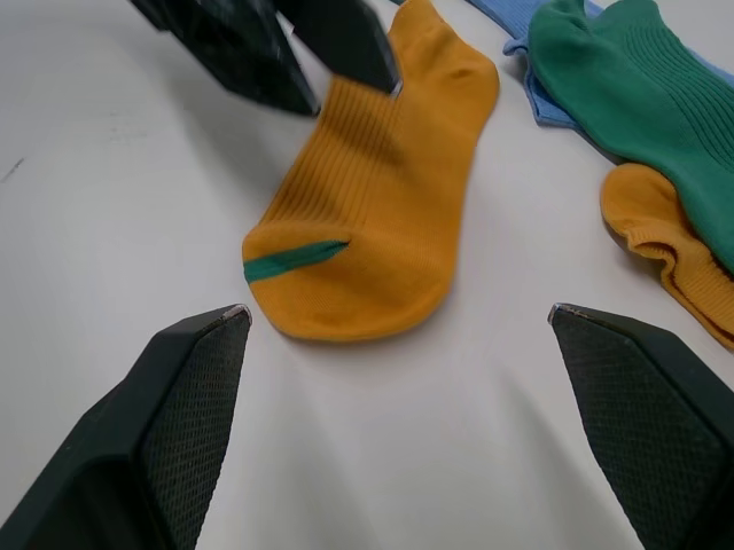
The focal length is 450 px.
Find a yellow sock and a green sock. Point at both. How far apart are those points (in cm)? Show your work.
Yellow sock: pixel (350, 252), depth ~ 16.5 cm
Green sock: pixel (617, 69), depth ~ 22.7 cm
Offset in the image plane ~ 16.7 cm
Depth offset = 22.7 - 16.5 = 6.2 cm
Distance = sqrt(offset in the image plane**2 + depth offset**2) = sqrt(16.7**2 + 6.2**2) = 17.8 cm
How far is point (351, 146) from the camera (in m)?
0.204
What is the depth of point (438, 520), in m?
0.136
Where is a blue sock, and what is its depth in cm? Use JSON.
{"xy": [518, 25], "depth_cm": 27.5}
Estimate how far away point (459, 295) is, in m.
0.176
